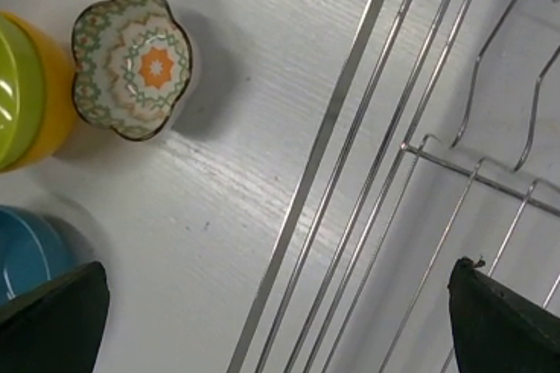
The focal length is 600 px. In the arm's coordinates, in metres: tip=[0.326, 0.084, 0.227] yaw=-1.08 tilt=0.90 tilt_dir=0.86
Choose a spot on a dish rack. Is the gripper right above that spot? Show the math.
Dish rack: pixel (550, 111)
Where the gripper would land: (446, 217)
Offset right in the picture ≈ 0.054 m
Offset up in the picture ≈ 0.057 m
Picture right, in the arm's axes = (cos(yaw), sin(yaw)) = (cos(-1.08), sin(-1.08)) = (0.471, -0.882)
Picture up, in the arm's axes = (-sin(yaw), cos(yaw)) = (0.882, 0.471)
Move = offset right · picture right + offset up · picture up = 0.054 · (0.471, -0.882) + 0.057 · (0.882, 0.471) = (0.076, -0.021) m
Goal = tip + move = (0.326, 0.084) + (0.076, -0.021) = (0.402, 0.063) m
Distance to move = √(0.076² + (-0.021)²) = 0.079 m
Lined up (within 0.02 m)? 0.079 ≥ 0.02, so no
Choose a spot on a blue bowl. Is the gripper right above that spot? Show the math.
Blue bowl: pixel (5, 251)
Where the gripper would land: (446, 217)
Offset right in the picture ≈ -0.349 m
Offset up in the picture ≈ -0.039 m
Picture right, in the arm's axes = (cos(yaw), sin(yaw)) = (cos(-1.08), sin(-1.08)) = (0.471, -0.882)
Picture up, in the arm's axes = (-sin(yaw), cos(yaw)) = (0.882, 0.471)
Move = offset right · picture right + offset up · picture up = -0.349 · (0.471, -0.882) + (-0.039) · (0.882, 0.471) = (-0.199, 0.289) m
Goal = tip + move = (0.326, 0.084) + (-0.199, 0.289) = (0.127, 0.373) m
Distance to move = √((-0.199)² + 0.289²) = 0.351 m
Lined up (within 0.02 m)? 0.351 ≥ 0.02, so no
